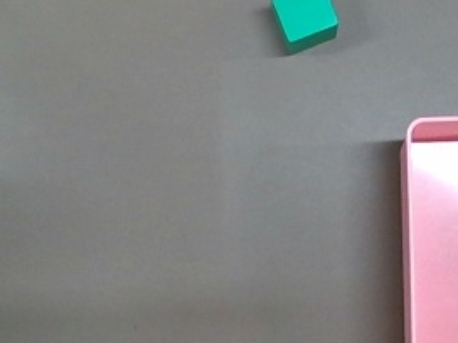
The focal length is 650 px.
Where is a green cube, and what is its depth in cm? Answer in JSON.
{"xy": [302, 5], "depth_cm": 59.0}
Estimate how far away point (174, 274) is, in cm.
66.4
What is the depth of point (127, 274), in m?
0.665
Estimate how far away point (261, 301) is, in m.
0.665
